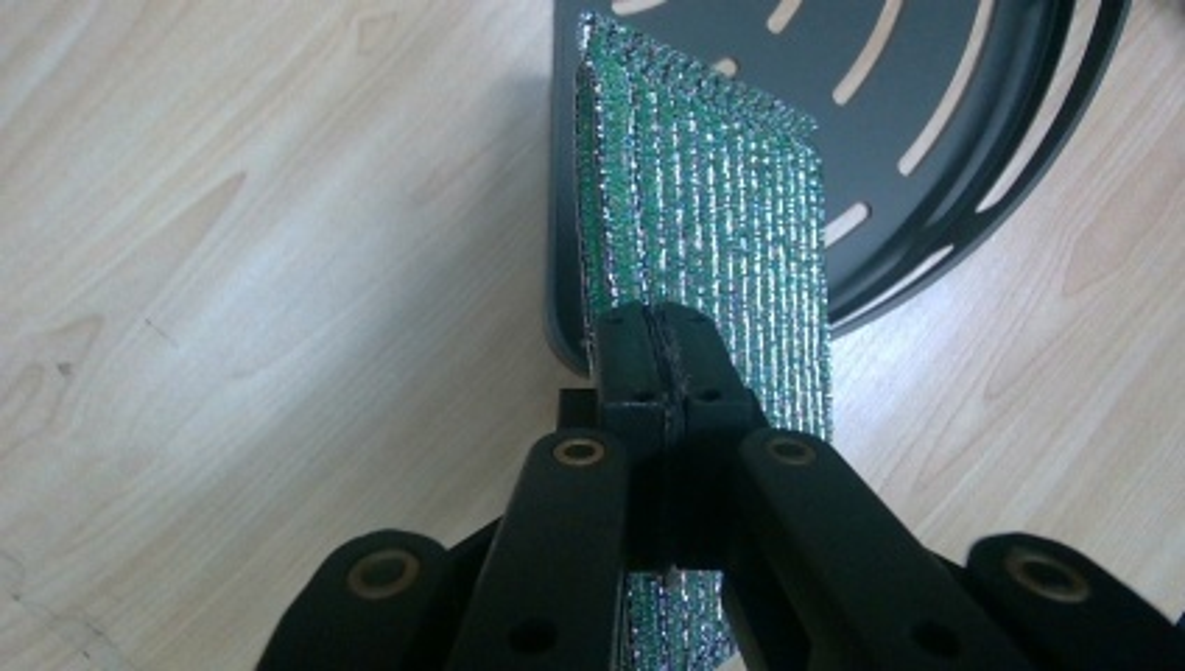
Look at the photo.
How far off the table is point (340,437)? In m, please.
0.000 m
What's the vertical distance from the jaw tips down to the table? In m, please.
0.122 m
